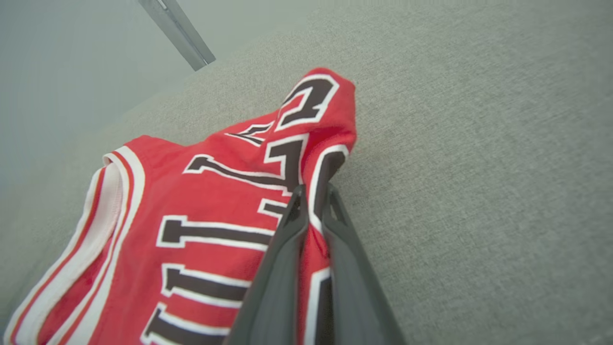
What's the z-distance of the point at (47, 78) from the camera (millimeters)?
About 572 millimeters.
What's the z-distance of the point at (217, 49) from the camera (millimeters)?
About 631 millimeters.
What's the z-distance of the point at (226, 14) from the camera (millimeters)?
About 568 millimeters.
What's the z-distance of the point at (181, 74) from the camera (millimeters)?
About 645 millimeters.
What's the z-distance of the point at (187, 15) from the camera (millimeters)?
About 562 millimeters.
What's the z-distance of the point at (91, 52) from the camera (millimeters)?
About 554 millimeters.
